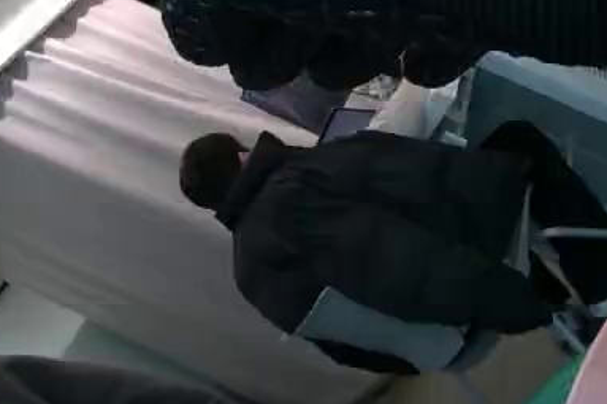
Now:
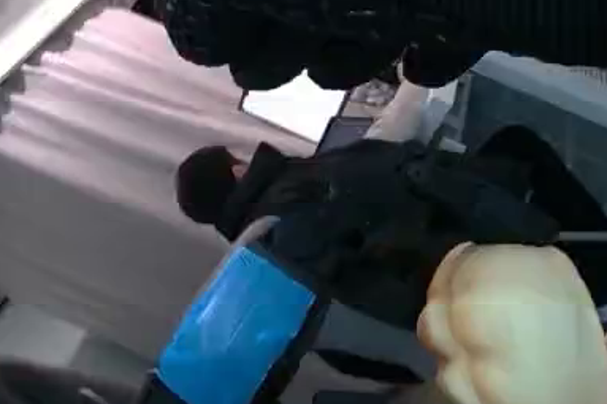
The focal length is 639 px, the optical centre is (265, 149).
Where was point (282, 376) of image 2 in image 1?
moved
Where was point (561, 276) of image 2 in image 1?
moved
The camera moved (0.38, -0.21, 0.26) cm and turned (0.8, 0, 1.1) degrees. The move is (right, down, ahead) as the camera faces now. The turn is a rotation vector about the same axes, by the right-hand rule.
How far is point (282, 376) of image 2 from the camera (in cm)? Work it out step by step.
Same point in image 1: it moved, so can't triangulate
Depth by eye ≈ 20.2 cm
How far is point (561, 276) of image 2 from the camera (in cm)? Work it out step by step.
Same point in image 1: it moved, so can't triangulate
Depth by eye ≈ 17.1 cm
